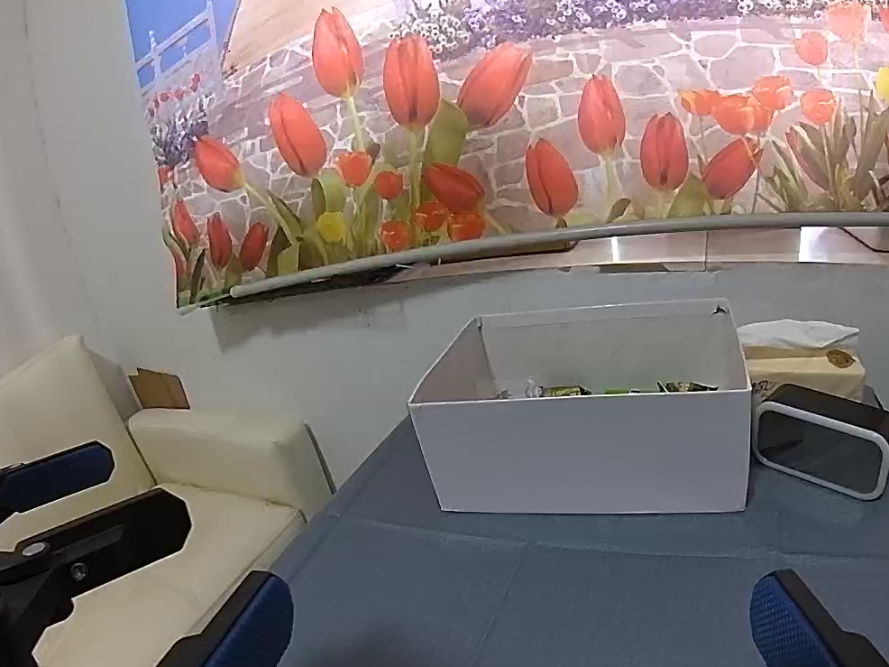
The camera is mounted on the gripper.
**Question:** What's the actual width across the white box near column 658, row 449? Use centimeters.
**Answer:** 28.0 cm

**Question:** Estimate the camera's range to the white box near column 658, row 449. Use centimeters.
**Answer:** 43.4 cm

